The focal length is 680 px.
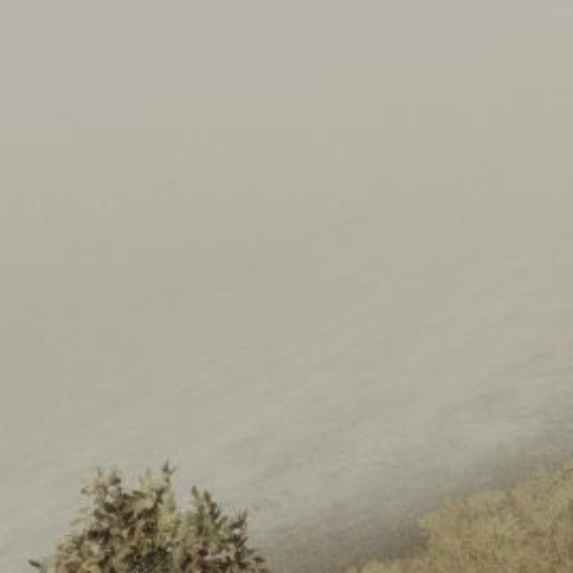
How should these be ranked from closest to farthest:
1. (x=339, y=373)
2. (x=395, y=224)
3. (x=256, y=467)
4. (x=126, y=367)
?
(x=256, y=467) < (x=339, y=373) < (x=126, y=367) < (x=395, y=224)

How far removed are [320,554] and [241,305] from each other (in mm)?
31732

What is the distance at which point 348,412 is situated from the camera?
15587 mm

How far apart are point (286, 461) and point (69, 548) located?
8.19 meters

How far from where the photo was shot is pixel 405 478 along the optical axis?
11230mm

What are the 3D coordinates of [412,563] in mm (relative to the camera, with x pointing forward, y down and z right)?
(8873, 3152, 1445)

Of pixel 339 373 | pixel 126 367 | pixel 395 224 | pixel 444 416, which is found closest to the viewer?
pixel 444 416

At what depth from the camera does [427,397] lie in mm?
14687

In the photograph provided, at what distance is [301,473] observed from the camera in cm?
1296

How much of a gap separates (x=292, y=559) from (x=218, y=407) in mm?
10528

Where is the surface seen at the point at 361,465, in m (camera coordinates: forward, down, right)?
(12.36, 2.90, 1.22)

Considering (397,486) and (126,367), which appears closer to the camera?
(397,486)

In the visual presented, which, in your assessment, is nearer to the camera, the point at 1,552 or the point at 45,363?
the point at 1,552

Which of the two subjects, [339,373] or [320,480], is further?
[339,373]

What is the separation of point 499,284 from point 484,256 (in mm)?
6862

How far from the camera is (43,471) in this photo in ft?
66.0

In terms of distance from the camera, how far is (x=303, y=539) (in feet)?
34.3
